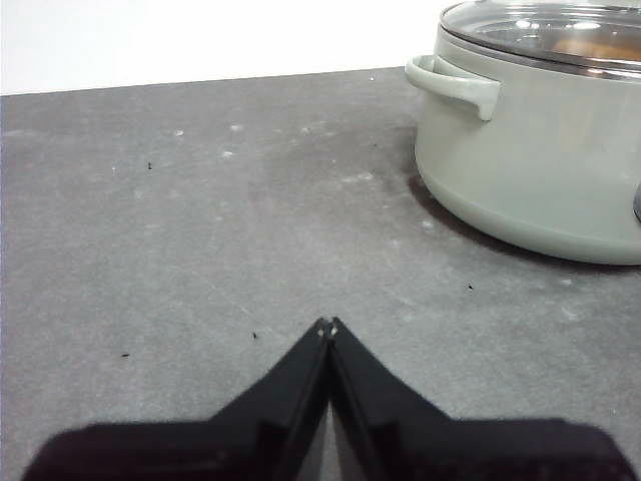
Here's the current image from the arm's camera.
[request] Is the spot at pixel column 534, row 143 nearer the camera than the spot at pixel column 287, row 439 is? Return JSON.
[reply] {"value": false}
[request] Please give distance of the spot at pixel column 534, row 143 from the spot at pixel column 246, row 45. Answer in cm. Return JSON.
[reply] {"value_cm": 53.0}
[request] Compute the depth of the spot at pixel column 59, row 304 in camera coordinates. Answer in cm. Return JSON.
[reply] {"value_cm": 29.2}
[request] how far away is the spot at pixel column 499, row 379 from the camera in this shot
Answer in cm. Return JSON.
[reply] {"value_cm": 24.8}
[request] Depth to the spot at pixel column 246, row 45, please. Answer in cm. Return JSON.
[reply] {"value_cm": 68.3}
[request] What's the z-distance of the spot at pixel column 319, row 407 from the camera in cm? Return JSON.
[reply] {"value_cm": 11.1}
[request] Depth to the spot at pixel column 26, row 23, please. Answer in cm. Return JSON.
[reply] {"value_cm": 58.9}
